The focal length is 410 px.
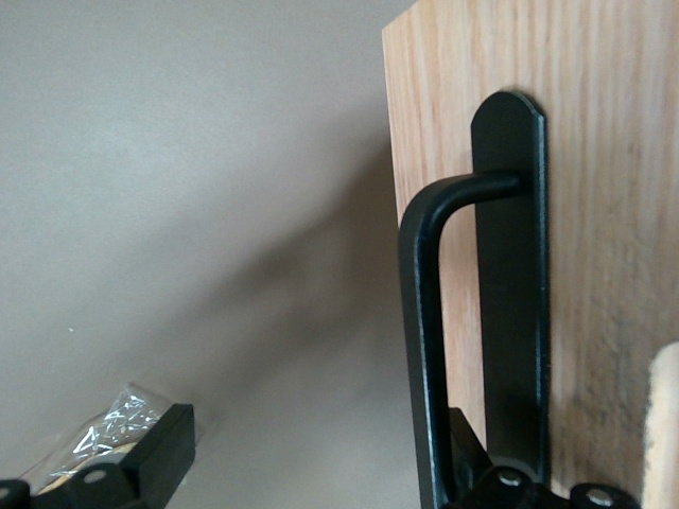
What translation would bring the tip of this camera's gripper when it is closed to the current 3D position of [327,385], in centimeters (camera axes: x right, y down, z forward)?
(-0.2, 6.1, 20.8)

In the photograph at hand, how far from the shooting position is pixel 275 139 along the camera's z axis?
31.5 centimetres

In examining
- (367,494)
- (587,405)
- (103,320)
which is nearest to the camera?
(587,405)

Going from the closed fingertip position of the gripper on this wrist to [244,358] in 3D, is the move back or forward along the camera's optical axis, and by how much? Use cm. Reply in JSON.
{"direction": "forward", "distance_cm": 18.0}

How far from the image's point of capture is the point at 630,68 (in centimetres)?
8.3

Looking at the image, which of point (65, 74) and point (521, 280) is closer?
point (521, 280)

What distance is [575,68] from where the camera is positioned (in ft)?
0.30

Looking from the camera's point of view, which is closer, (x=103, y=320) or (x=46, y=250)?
(x=46, y=250)

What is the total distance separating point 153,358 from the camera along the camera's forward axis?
321mm

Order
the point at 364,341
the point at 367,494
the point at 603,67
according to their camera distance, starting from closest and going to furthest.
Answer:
1. the point at 603,67
2. the point at 364,341
3. the point at 367,494

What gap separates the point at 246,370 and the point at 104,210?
0.543 feet

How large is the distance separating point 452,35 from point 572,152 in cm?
5.9

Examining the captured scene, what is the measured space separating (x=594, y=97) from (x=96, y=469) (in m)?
0.15

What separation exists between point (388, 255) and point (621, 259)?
0.27 metres

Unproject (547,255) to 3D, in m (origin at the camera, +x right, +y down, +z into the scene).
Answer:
(0.055, -0.001, 0.110)

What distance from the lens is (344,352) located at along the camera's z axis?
37.0cm

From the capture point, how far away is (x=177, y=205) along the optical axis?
30.4cm

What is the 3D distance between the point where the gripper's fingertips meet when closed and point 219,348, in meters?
0.19

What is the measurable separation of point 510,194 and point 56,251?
0.992 ft

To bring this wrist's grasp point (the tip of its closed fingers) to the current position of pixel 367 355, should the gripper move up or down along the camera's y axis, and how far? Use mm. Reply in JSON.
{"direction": "down", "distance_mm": 35}

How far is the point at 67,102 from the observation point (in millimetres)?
270

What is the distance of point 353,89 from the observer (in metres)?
0.32

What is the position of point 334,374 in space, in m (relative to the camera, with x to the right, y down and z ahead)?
(-0.007, 0.104, 0.372)

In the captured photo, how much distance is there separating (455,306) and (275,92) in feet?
0.75

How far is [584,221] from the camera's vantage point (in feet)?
0.32

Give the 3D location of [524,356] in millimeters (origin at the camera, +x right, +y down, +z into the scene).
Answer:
(54, 29, 122)

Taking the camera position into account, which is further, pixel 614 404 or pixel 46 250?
pixel 46 250
